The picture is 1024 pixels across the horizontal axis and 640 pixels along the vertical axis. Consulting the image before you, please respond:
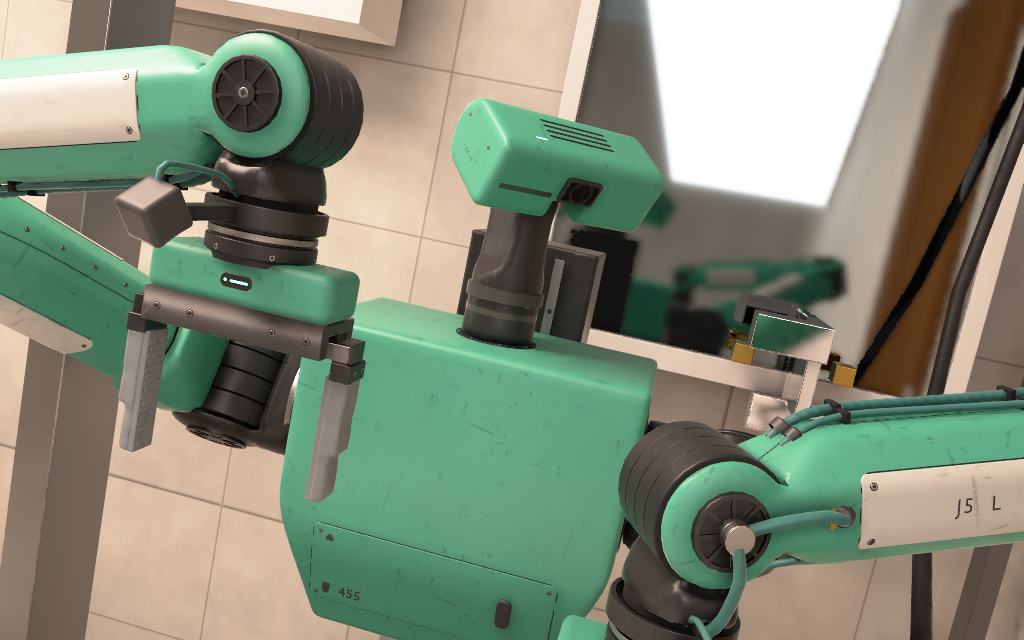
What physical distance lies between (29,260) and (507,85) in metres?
1.030

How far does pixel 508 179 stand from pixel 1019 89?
983mm

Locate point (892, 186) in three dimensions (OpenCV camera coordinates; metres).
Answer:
(0.585, -0.205, 1.393)

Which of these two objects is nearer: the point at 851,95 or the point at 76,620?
the point at 76,620

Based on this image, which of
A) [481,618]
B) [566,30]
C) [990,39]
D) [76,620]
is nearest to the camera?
[481,618]

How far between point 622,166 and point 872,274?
2.496 ft

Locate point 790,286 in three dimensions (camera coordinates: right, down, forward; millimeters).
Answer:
(441, -53, 1436)

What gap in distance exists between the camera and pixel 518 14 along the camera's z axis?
1581mm

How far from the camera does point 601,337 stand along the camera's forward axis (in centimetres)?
149.2

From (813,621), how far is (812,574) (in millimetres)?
86

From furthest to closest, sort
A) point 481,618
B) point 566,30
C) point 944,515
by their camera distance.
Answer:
point 566,30, point 481,618, point 944,515

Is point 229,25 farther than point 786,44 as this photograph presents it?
Yes

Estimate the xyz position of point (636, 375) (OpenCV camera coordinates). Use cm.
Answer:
(11.7, 5.2, 84.9)

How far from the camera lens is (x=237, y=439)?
0.891 metres

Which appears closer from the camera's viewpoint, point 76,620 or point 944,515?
point 944,515

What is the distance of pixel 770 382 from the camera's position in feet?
4.756

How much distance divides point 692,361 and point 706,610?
1047 mm

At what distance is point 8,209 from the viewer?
706 mm

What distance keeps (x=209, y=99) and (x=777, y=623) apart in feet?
4.749

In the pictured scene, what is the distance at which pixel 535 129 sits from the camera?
0.779 m

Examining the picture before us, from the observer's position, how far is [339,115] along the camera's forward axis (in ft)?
1.651

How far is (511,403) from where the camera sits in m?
0.800

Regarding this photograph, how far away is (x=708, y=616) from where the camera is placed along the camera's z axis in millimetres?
444
